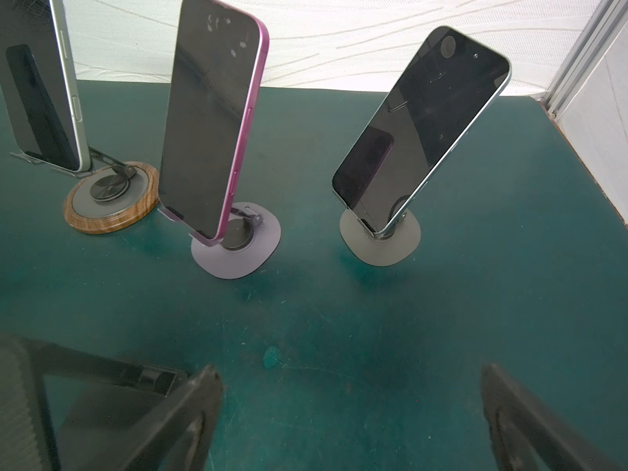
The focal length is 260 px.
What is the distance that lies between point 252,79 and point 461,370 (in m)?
0.247

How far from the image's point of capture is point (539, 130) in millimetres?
344

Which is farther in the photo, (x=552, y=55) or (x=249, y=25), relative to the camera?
(x=552, y=55)

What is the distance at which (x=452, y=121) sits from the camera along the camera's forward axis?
17.4 cm

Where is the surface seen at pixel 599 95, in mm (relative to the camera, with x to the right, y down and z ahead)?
(441, -203, 343)

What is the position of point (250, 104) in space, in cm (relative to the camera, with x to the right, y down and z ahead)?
(-3.8, -7.7, 17.1)

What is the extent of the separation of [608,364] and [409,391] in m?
0.168

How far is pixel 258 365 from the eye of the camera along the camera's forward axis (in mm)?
219

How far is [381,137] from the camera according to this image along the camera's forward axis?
0.209 metres

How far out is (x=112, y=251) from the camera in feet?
0.953

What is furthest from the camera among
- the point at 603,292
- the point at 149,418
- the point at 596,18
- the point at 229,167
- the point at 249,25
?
the point at 596,18

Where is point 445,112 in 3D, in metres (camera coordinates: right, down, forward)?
(0.095, -0.084, 0.177)

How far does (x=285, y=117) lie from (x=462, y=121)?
28.1 cm

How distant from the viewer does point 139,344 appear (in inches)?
9.36

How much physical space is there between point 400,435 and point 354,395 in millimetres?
40

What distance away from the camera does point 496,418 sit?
0.076m

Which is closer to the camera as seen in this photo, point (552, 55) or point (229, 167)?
point (229, 167)

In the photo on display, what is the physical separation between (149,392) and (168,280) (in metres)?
0.090

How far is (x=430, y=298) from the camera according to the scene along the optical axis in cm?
23.2

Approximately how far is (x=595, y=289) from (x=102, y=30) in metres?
0.717

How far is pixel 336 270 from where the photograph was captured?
257 millimetres

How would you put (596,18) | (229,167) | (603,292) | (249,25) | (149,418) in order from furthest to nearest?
(596,18) > (603,292) > (229,167) > (249,25) > (149,418)

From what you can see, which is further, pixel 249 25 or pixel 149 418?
pixel 249 25
